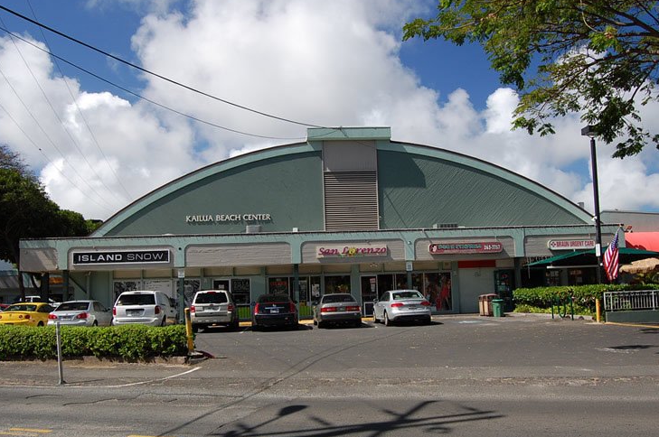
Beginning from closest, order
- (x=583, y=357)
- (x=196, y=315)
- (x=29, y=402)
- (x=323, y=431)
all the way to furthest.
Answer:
(x=323, y=431) < (x=29, y=402) < (x=583, y=357) < (x=196, y=315)

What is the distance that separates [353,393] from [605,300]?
15.7 meters

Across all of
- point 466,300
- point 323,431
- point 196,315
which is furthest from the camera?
point 466,300

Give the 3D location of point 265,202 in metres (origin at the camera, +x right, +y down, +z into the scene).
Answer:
(-3.74, -0.91, 34.28)

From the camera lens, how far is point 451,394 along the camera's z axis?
9663 mm

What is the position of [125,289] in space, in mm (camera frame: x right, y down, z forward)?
(-11162, 3883, 32163)

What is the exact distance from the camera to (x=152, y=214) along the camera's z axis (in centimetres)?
3422

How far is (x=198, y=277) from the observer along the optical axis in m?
32.2

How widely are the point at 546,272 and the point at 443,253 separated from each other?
6.34m

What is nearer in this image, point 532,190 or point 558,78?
point 558,78

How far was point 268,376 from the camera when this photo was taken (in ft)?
39.4

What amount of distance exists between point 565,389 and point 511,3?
8050 millimetres

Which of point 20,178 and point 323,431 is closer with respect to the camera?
point 323,431

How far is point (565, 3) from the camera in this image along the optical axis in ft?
40.2

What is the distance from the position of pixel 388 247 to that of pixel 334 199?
512 cm

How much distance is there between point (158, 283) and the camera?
3233 centimetres

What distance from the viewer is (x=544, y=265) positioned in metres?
31.8

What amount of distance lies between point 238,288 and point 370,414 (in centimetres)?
2454

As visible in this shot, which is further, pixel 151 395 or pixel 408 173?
pixel 408 173

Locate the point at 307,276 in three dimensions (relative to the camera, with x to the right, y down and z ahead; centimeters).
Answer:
(-119, 319, 3209)

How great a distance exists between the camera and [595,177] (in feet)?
80.6

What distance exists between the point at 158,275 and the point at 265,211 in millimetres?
6934

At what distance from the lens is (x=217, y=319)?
23175 mm
